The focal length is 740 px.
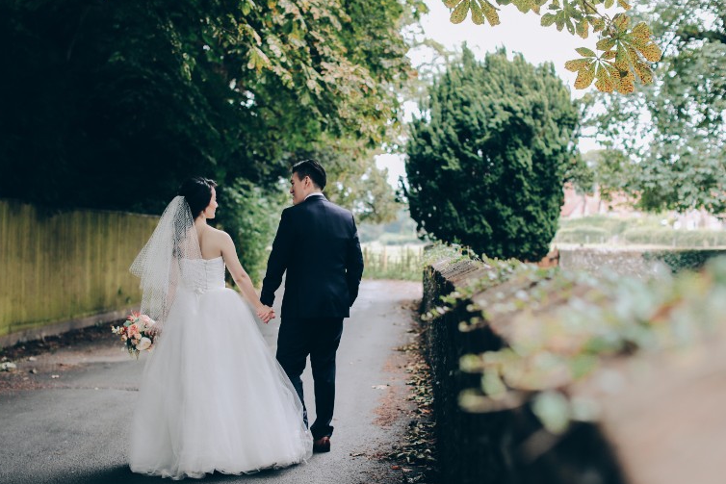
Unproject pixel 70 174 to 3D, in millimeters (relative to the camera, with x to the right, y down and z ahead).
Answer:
(-5607, -1294, 14027)

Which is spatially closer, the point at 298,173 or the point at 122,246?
the point at 298,173

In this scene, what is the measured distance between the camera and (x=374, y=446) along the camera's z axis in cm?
629

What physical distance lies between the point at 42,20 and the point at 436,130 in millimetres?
9401

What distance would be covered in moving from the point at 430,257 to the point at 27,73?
24.0 ft

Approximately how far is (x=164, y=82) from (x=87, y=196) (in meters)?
3.25

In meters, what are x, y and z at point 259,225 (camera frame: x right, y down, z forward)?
(-3.09, -0.49, 21.96)

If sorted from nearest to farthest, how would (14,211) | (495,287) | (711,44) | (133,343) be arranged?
(495,287) < (133,343) < (14,211) < (711,44)

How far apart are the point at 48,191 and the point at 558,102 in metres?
12.8

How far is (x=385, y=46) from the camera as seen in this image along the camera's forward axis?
16.6 meters

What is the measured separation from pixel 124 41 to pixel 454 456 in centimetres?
1212

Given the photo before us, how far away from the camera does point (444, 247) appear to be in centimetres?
1289

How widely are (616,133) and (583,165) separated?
10.9 feet

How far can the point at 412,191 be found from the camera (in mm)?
19407

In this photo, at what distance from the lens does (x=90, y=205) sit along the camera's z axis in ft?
52.4

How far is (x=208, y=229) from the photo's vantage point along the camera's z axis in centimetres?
617

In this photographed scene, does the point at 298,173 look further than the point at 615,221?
No

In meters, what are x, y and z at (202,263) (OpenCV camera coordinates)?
(-1.33, 0.17, 6.07)

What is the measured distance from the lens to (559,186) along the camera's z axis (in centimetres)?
1907

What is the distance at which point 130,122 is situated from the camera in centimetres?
1509

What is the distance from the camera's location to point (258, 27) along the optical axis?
11.3 meters

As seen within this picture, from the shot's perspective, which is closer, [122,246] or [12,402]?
[12,402]

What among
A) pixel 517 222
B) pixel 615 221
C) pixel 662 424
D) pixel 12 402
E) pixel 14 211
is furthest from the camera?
pixel 615 221
